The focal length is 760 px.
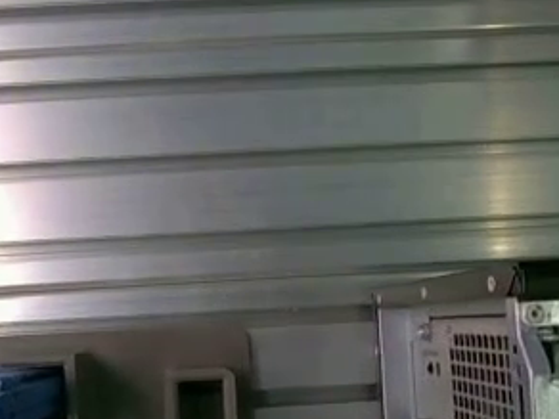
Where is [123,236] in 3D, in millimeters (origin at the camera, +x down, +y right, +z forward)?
(13, -78, 373)

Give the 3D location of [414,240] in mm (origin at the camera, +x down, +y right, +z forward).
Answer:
(16, 67, 389)

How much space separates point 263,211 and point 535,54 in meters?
0.162

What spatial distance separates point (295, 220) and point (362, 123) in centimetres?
6.0

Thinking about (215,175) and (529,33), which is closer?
(215,175)

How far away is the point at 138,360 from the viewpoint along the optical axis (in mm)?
360

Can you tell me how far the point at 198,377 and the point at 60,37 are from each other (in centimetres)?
18.7

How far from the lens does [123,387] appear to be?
1.171 ft

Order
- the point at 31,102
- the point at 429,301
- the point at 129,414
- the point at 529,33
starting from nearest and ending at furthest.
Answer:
the point at 429,301 < the point at 129,414 < the point at 31,102 < the point at 529,33

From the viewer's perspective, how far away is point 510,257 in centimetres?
39.4

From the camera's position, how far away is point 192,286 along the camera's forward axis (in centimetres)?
37.3

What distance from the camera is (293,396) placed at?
1.214 feet

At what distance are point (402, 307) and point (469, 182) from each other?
8.1cm

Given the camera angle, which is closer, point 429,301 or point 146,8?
point 429,301

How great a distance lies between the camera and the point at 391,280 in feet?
1.262

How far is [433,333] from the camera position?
33.5 cm

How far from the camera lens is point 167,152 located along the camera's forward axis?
15.03 inches

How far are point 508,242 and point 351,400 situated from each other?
0.372 feet

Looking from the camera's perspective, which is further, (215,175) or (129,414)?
(215,175)

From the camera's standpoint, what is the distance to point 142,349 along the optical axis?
1.185 ft

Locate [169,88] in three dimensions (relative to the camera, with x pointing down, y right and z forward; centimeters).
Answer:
(-6.0, -5.6, 38.7)

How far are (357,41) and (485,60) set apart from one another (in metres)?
0.067

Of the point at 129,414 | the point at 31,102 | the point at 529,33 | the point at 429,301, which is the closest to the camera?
the point at 429,301
